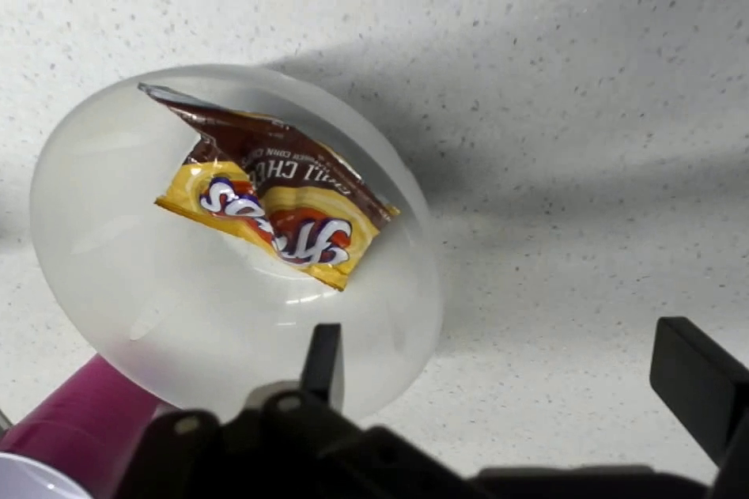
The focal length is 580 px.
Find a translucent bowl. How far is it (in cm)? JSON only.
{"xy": [192, 309], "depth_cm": 35.7}
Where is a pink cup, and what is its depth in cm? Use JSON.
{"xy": [73, 479], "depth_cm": 33.5}
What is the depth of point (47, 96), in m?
0.330
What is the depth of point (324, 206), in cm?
24.1
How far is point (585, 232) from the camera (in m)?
0.327
